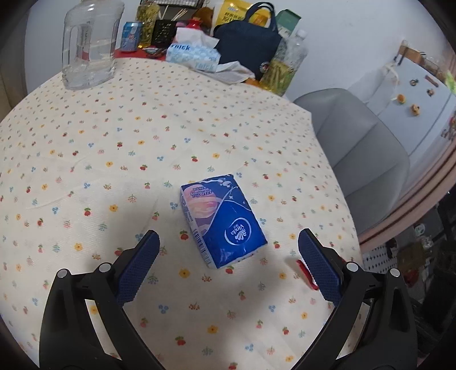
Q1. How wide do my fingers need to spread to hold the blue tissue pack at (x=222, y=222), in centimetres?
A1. 5.3

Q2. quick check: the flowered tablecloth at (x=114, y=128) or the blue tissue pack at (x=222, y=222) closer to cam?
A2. blue tissue pack

